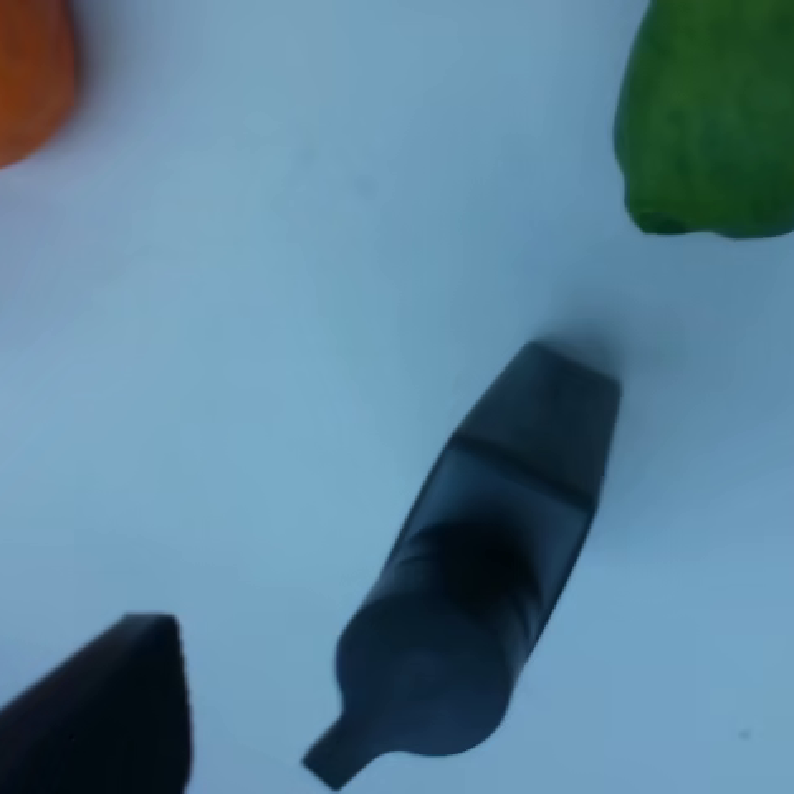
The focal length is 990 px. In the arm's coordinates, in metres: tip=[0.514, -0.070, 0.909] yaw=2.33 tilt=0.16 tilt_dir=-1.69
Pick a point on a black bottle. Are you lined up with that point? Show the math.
Black bottle: at (434, 652)
Spot straight below the gripper: (576, 343)
Error right in the picture ~ -0.024 m
Error up in the picture ~ -0.034 m
Picture right, in the arm's axes = (cos(yaw), sin(yaw)) = (cos(2.33), sin(2.33)) = (-0.688, 0.725)
Picture up, in the arm's axes = (-sin(yaw), cos(yaw)) = (-0.725, -0.688)
Move = error right * picture right + error up * picture up = -0.024 * (-0.688, 0.725) + (-0.034) * (-0.725, -0.688) = (0.041, 0.006) m
Target = tip + move = (0.514, -0.070) + (0.041, 0.006) = (0.555, -0.064) m
Length of the move = sqrt(0.041**2 + 0.006**2) = 0.041 m
Lined up (within 0.02 m)? 0.041 >= 0.02, so no
